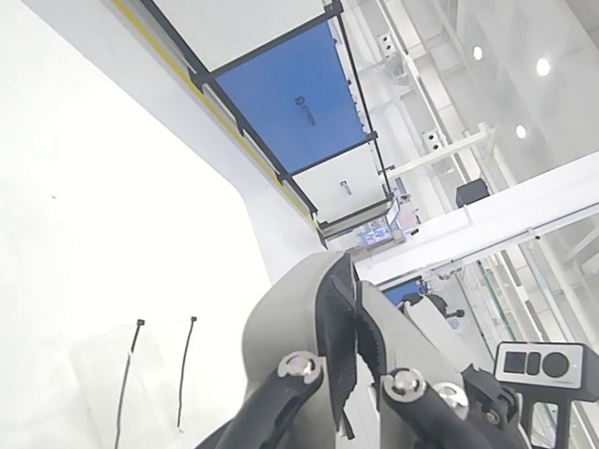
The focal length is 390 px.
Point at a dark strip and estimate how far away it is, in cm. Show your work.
Location: (319, 20)
Opposite edges: (196, 84), (341, 5)
Apparent size = √((341 - 196)² + (84 - 5)²) = 165 px
Real size ≈ 99.9 cm
Depth = focal length × real size / apparent size = 390 × 99.9 / 165 = 236.1 cm
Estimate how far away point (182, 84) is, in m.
2.25
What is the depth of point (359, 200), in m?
4.15
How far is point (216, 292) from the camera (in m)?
0.54
